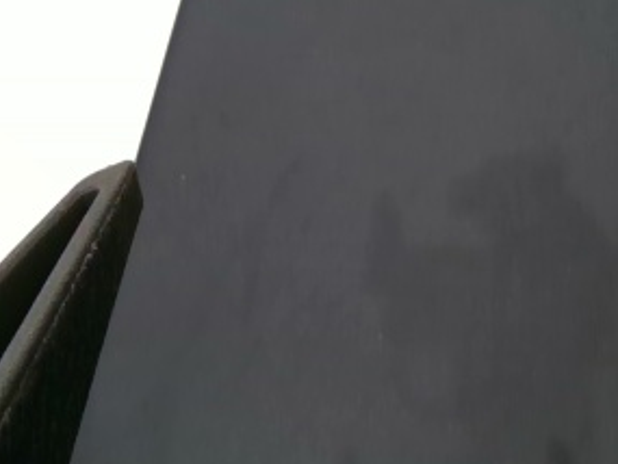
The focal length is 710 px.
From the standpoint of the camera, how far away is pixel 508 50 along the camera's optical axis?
40.7cm

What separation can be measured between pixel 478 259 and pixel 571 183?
0.214 ft

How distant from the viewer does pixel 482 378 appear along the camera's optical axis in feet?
1.146

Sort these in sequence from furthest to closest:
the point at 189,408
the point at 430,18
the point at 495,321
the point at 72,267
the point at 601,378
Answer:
1. the point at 430,18
2. the point at 189,408
3. the point at 495,321
4. the point at 601,378
5. the point at 72,267

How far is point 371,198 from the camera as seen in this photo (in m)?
0.399

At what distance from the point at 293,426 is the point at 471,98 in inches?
8.19

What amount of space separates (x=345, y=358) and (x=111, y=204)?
276mm

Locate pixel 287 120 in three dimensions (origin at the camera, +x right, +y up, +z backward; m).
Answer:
(-0.013, 0.068, -0.431)

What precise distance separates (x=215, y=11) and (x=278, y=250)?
0.594ft

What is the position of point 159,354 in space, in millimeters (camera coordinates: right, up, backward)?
(-83, -68, -401)

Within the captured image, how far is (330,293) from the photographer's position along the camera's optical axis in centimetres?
38.6

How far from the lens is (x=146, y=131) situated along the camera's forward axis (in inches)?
18.01

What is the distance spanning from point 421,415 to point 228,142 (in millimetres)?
200

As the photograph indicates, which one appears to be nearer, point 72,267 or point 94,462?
point 72,267

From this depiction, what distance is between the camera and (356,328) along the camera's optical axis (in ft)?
1.232

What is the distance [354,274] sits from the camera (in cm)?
38.6

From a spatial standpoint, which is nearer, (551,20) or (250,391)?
(250,391)

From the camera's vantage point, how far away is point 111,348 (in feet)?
1.347

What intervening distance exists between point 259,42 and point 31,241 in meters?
0.378

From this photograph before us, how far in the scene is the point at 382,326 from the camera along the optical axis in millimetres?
372

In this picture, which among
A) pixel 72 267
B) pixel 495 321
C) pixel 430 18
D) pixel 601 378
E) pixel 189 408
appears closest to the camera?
pixel 72 267

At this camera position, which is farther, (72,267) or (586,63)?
(586,63)

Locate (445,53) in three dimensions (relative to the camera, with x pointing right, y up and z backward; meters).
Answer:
(0.083, 0.108, -0.417)
